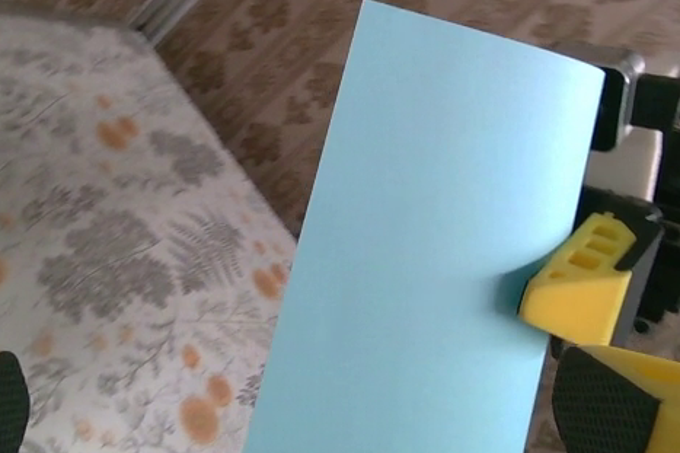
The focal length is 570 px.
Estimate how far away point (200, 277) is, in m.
0.575
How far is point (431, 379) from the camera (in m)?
0.216
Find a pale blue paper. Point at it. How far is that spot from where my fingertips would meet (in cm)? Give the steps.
Where the fingertips would meet: pixel (288, 374), depth ~ 9.4 cm
Pale blue paper: pixel (393, 407), depth ~ 21.6 cm
Ahead = object depth - fingertip depth = 21.6 - 9.4 = 12.2 cm
Right of the fingertips ~ 4.3 cm
Down from the fingertips ~ 5.8 cm
Total distance = sqrt(ahead**2 + right**2 + down**2) = sqrt(12.2**2 + 4.3**2 + 5.8**2) = 14.2 cm
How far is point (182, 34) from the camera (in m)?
0.887
